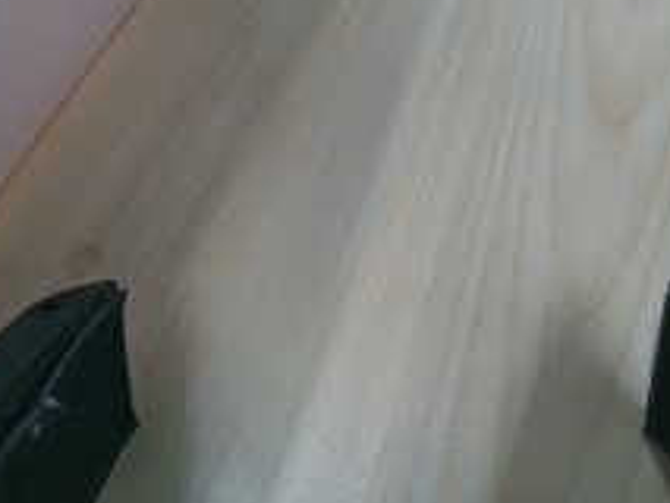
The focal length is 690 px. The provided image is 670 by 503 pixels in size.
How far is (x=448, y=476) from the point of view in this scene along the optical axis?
9.9 centimetres

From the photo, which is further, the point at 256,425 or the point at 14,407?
the point at 256,425

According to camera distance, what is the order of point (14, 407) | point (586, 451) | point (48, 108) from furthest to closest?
1. point (48, 108)
2. point (586, 451)
3. point (14, 407)

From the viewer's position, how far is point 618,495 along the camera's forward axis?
0.10 metres

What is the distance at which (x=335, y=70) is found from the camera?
0.14 meters

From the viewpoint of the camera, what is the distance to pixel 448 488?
98 mm

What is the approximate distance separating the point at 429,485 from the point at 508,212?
0.167 ft

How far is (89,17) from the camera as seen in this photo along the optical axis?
0.13 metres

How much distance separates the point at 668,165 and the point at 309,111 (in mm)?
69

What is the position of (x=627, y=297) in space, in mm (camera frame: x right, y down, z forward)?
(49, 8, 115)

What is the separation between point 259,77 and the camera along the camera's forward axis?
138 mm

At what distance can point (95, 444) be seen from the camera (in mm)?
81

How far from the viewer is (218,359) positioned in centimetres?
10.7

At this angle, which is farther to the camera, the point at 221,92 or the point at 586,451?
the point at 221,92

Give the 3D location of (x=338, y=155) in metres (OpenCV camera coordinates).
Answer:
(0.001, -0.018, 0.128)

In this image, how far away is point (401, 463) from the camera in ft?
0.33

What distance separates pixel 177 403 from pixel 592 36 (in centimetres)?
11.3

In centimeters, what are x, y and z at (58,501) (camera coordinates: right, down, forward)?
(-3.0, 2.7, 7.3)

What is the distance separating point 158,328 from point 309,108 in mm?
53

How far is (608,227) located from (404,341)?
0.04 metres

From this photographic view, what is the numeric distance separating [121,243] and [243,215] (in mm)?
22

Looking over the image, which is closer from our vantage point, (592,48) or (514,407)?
(514,407)

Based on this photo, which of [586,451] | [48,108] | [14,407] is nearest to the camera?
[14,407]
